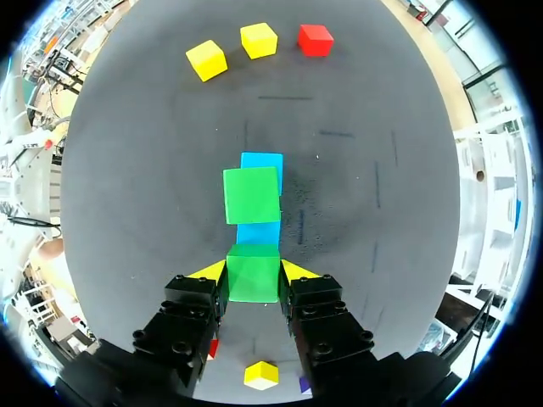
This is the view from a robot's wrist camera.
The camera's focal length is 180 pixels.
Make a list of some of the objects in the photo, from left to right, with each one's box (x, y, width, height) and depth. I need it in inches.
yellow cube: [186, 40, 41, 41]; 5.0 in
blue cube: [237, 221, 44, 27]; 4.9 in
blue cube: [241, 152, 42, 43]; 4.9 in
yellow cube: [282, 259, 38, 26]; 3.4 in

